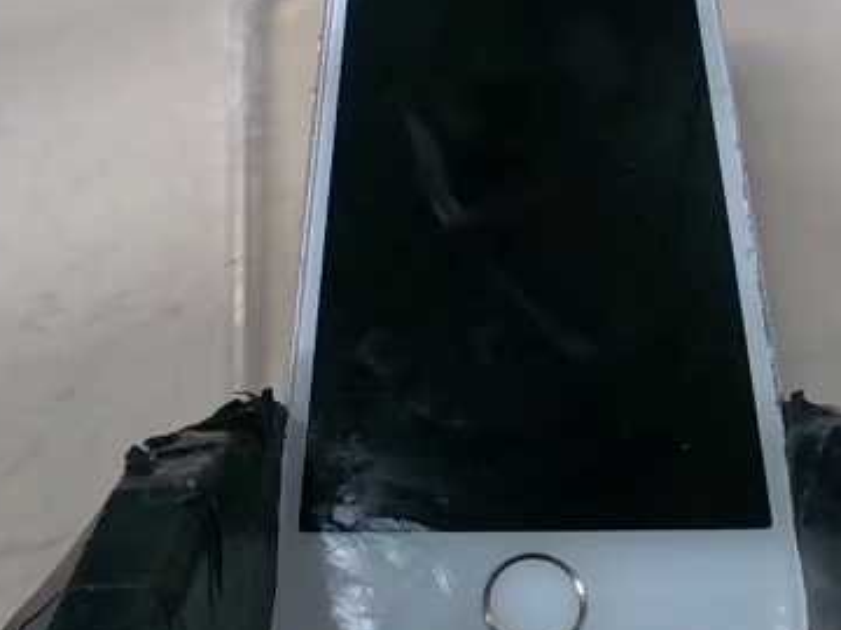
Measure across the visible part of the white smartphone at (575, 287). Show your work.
Real span: about 5.5 cm
Edges: (302, 287), (760, 287)
Apparent span = 760 - 302 = 458 px
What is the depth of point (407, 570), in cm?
9.7
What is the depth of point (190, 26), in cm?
17.4
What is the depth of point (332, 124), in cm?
12.6
